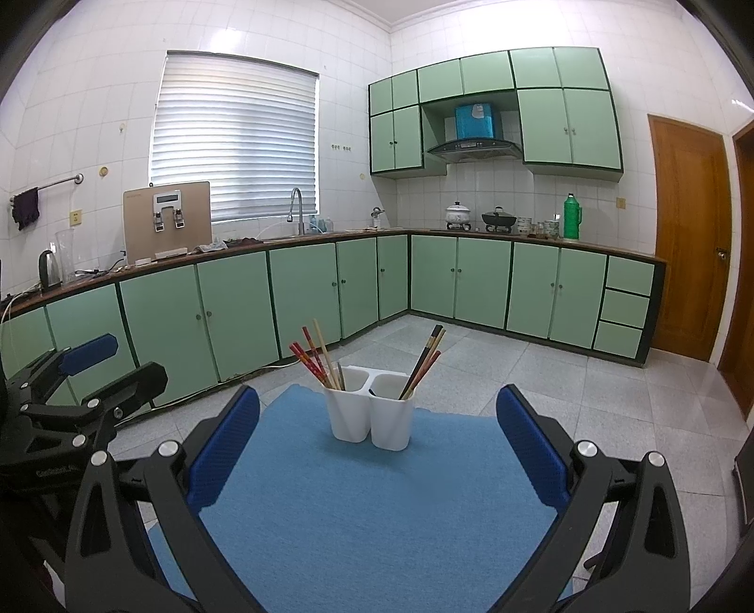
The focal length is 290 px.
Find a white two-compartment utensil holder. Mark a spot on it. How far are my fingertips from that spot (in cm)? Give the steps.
Where the fingertips would meet: pixel (380, 388), depth: about 12.9 cm
White two-compartment utensil holder: pixel (354, 411), depth: about 45.3 cm
Forward = object depth - fingertip depth = 45.3 - 12.9 = 32.4 cm
Right of the fingertips: about -4.0 cm
Down from the fingertips: about 13.3 cm
Total distance = sqrt(forward^2 + right^2 + down^2) = sqrt(32.4^2 + (-4.0)^2 + 13.3^2) = 35.3 cm
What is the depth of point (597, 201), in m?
1.767
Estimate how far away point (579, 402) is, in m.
1.233
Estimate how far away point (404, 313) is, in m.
2.747
